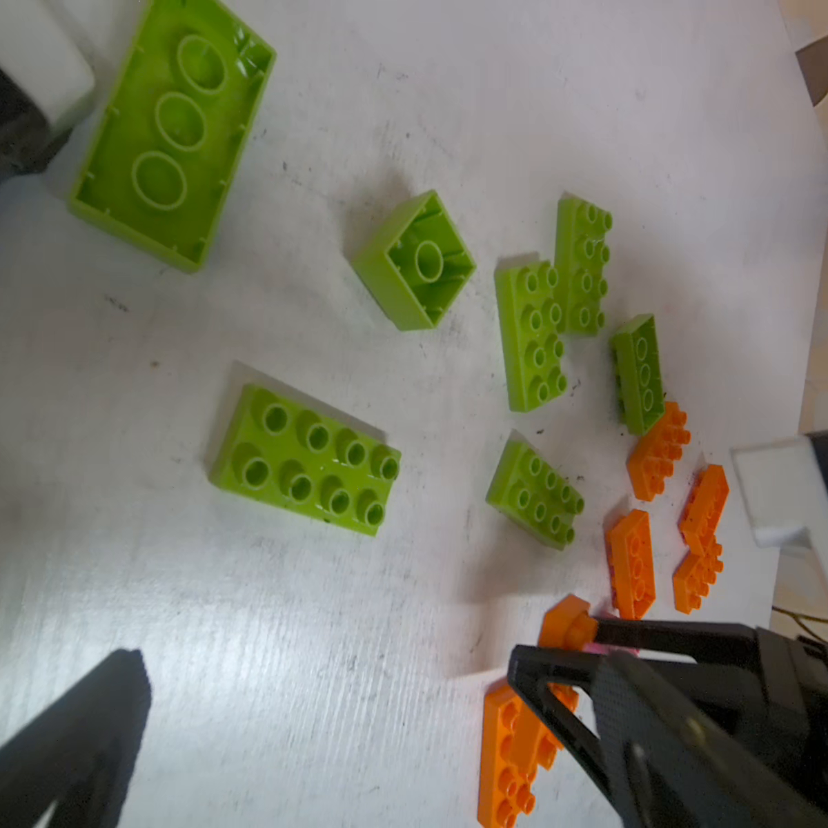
Operator: To pass between the orange brick near <657, 452> and the small green square brick near <413, 265> without going around either, which side of the orange brick near <657, 452> should the fingers skim past, right or left?
[A] right
[B] left
Robot: B
Operator: If a horizontal line swept down the image from its top edge, which would it touch first, the orange brick near <657, 452> or the small green square brick near <413, 265>?
[A] the orange brick
[B] the small green square brick
Robot: B
Operator: If a grayscale depth render shows close things white and distant things black, which would be blacker, the orange brick near <657, 452> or the small green square brick near <413, 265>?
[A] the orange brick
[B] the small green square brick
Robot: A
Operator: In a left-right flipped copy of this image, is the gripper to the left or right of the orange brick near <657, 452>?
[A] left
[B] right
Robot: B
Operator: Using screen coordinates where y increases downward, is the dy needed to move a cursor from the orange brick near <657, 452> to the small green square brick near <413, 265> negative or positive?
[A] negative
[B] positive
Robot: A
